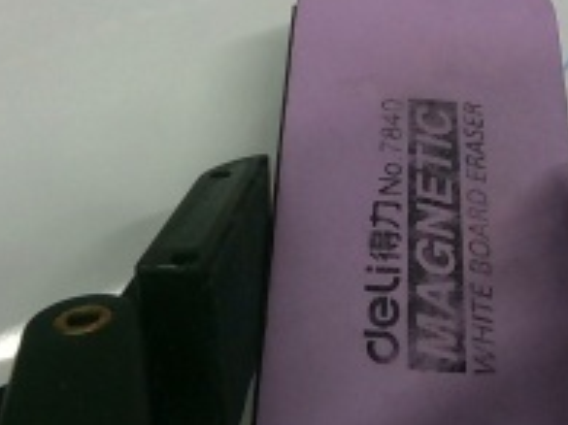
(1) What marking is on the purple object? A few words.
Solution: Dark printed brand and product text
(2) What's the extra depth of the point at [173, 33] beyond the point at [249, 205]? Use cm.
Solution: Taking the point at [249, 205] as the reference, the point at [173, 33] is farther away by 6.7 cm.
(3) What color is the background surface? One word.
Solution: White
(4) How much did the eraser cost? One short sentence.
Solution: I can't tell its price from the photo.
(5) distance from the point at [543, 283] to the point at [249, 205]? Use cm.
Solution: The actual distance between the point at [543, 283] and the point at [249, 205] is close to 4.2 cm.
